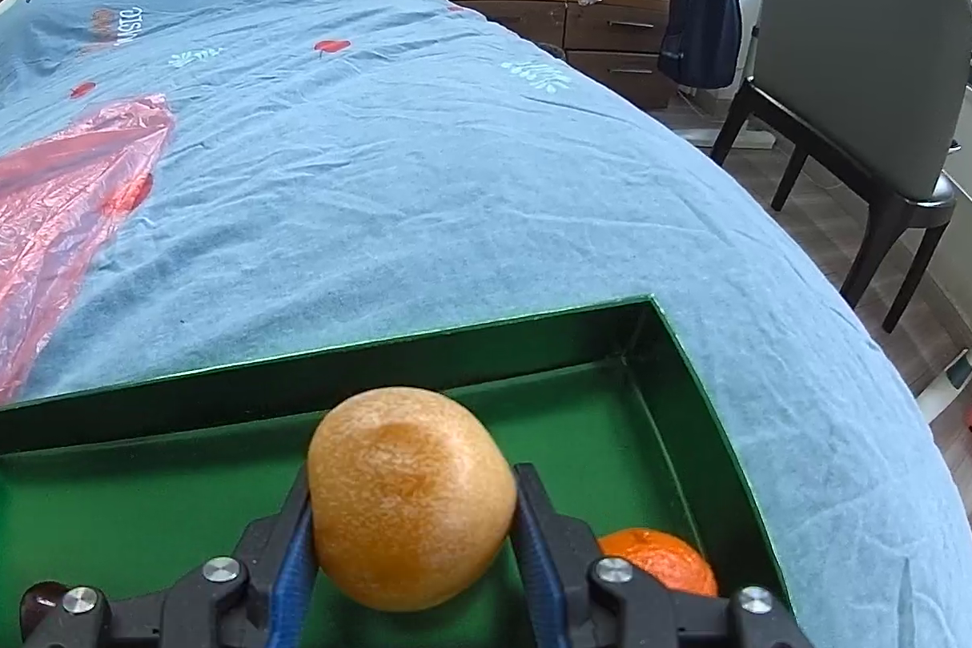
Check whether the width of the pale round fruit is under 6.2 cm. Write 1 for yes and 0 for no.
1
